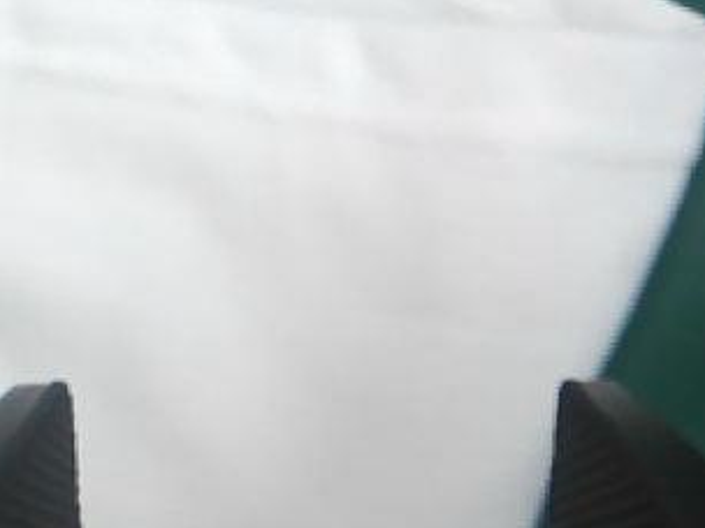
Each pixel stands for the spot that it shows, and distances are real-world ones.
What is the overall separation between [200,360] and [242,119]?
0.052m

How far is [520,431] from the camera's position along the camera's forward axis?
21.4cm

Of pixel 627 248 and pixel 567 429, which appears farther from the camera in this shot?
pixel 627 248

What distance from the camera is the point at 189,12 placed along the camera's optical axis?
0.244 m

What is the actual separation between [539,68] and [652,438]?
0.388 ft

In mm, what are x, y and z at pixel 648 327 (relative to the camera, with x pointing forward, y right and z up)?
(207, 52, -11)

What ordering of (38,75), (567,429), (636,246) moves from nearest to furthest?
(567,429) → (636,246) → (38,75)

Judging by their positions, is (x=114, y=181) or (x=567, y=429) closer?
(x=567, y=429)

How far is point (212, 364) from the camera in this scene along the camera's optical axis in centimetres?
24.3

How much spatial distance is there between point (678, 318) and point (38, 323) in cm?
14.0

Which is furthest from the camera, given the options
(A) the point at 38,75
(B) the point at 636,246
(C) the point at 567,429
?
(A) the point at 38,75

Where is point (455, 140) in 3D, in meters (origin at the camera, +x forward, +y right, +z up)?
(0.218, 0.020, 0.024)

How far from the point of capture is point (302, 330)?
0.234m

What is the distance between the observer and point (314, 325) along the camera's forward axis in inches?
9.18

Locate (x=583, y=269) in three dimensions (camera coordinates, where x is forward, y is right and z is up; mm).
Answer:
(210, 41, -1)

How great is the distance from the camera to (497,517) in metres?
0.215

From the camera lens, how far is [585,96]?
0.208 m

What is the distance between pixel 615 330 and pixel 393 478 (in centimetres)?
5.1

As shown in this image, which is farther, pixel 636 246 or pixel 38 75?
pixel 38 75

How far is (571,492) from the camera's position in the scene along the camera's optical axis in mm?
116

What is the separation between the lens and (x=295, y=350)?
23.5cm

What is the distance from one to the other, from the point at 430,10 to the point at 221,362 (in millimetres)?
85

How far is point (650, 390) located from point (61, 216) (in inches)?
5.28
